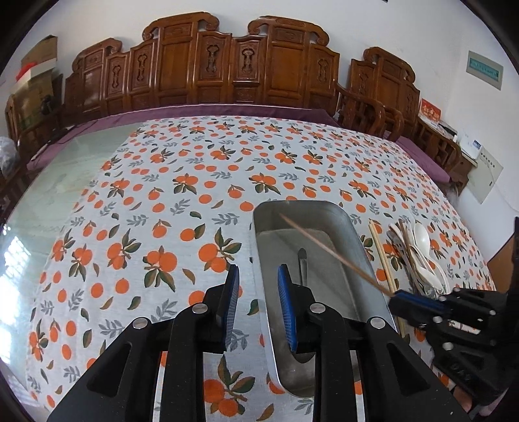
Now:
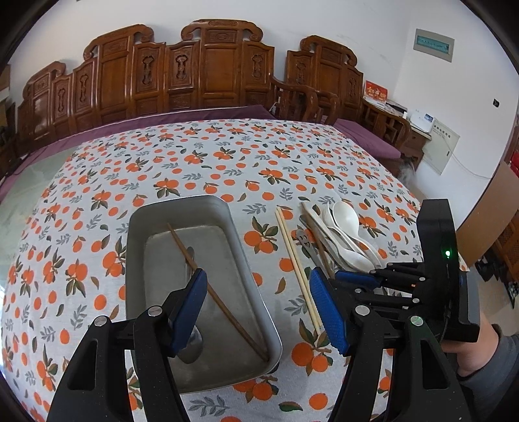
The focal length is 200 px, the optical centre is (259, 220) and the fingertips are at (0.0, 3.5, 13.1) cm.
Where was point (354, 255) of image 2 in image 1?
[426, 273]
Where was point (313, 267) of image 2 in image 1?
[399, 279]
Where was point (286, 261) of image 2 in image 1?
[381, 272]
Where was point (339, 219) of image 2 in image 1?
[417, 239]
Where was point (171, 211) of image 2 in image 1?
[286, 211]
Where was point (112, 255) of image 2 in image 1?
[212, 248]
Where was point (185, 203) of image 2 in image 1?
[305, 206]
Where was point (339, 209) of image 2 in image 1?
[416, 230]
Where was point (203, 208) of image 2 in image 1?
[316, 213]
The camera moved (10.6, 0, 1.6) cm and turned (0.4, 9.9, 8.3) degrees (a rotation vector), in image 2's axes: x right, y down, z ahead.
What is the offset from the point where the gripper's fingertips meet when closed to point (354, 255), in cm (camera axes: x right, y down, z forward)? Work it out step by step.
Same point in image 1: (426, 273)
Lens distortion: too large to triangulate
Depth by eye ≈ 26.7 cm
Right of the camera ≈ 13.9 cm
Down from the camera ≈ 5.2 cm
From the fingertips = (right, down, depth) - fingertips = (13.9, 5.2, 26.7) - (0.0, 3.5, 13.1) = (13.9, 1.7, 13.6) cm
Between the fingers? no
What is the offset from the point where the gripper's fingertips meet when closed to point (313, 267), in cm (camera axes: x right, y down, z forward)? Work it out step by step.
Same point in image 1: (399, 279)
Lens distortion: too large to triangulate
Depth by eye ≈ 25.5 cm
Right of the camera ≈ 7.2 cm
Down from the camera ≈ 6.2 cm
From the fingertips = (right, down, depth) - fingertips = (7.2, 6.2, 25.5) - (0.0, 3.5, 13.1) = (7.2, 2.7, 12.4) cm
Between the fingers? no
